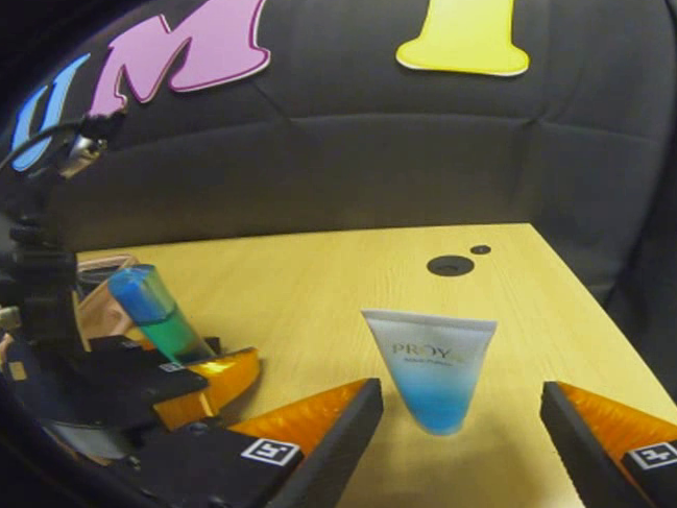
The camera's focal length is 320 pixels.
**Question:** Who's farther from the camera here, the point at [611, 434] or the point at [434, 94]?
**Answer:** the point at [434, 94]

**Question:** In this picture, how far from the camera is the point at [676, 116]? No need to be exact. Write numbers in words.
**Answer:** twenty-two centimetres

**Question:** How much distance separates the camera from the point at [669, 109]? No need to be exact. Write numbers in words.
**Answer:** twenty-two centimetres

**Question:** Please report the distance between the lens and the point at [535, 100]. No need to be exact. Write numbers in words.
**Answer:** thirty-one centimetres

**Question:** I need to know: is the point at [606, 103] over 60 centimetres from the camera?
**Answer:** no

